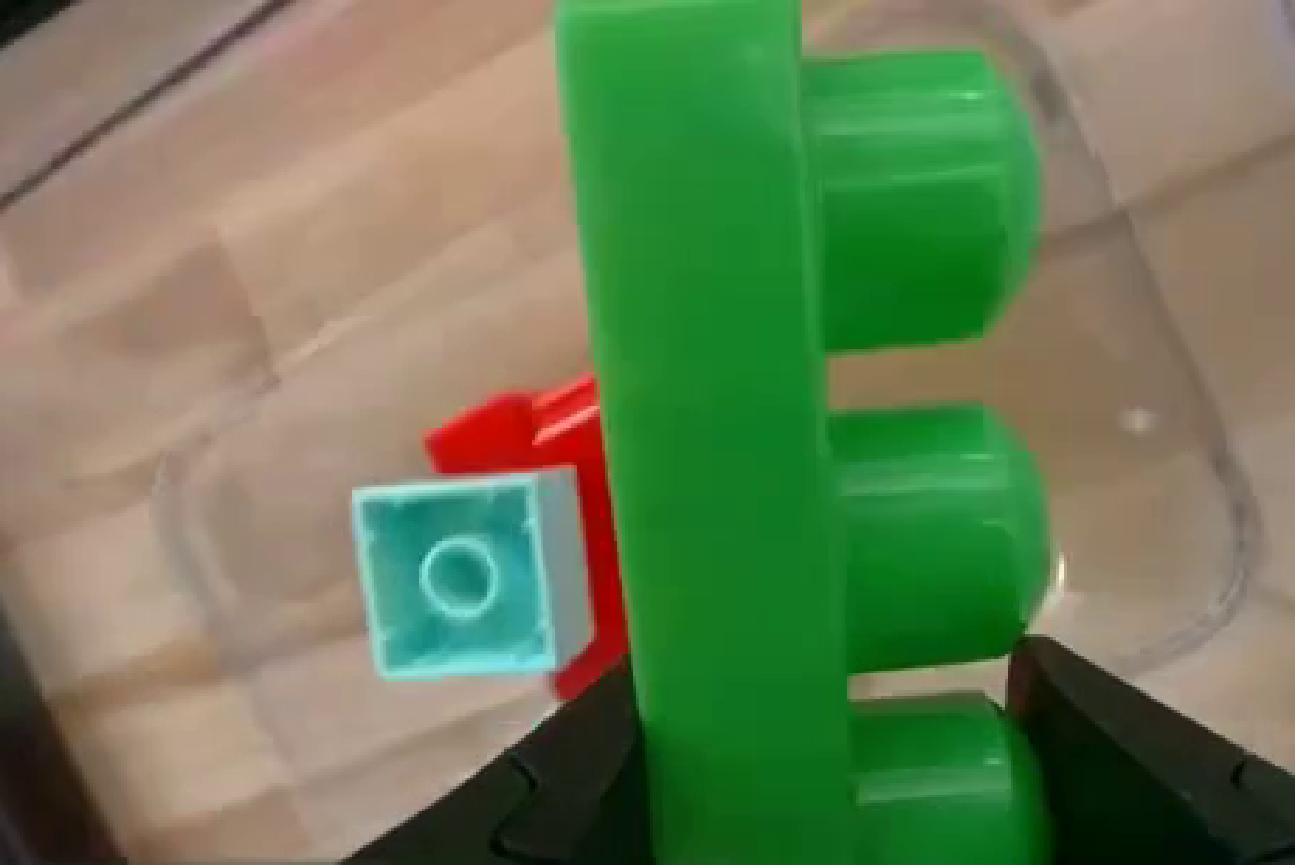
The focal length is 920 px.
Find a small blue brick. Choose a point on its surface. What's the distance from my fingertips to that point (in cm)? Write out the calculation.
Where the fingertips would meet: at (849, 675), depth ≈ 11.0 cm
Small blue brick: at (471, 564), depth ≈ 15.5 cm
Ahead = object depth − fingertip depth = 15.5 − 11.0 = 4.5 cm
Right of the fingertips ≈ -6.0 cm
Down from the fingertips ≈ -1.1 cm
Distance = √(ahead² + right² + down²) = √(4.5² + (-6.0)² + (-1.1)²) = 7.6 cm
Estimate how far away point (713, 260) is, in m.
0.071
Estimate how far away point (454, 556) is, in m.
0.154
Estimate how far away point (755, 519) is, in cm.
7.6
